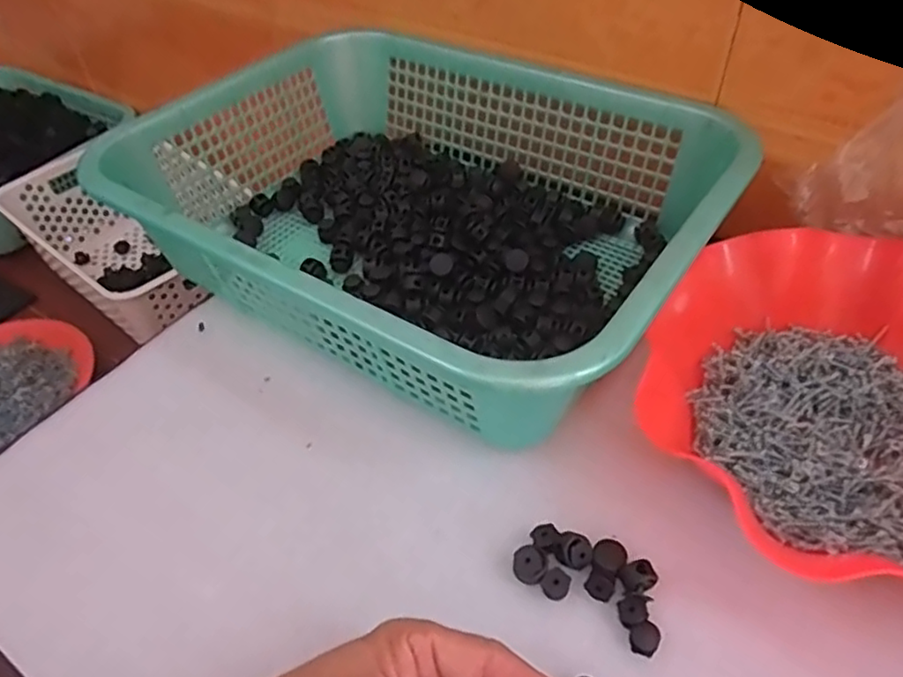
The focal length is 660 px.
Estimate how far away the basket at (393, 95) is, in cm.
45.7
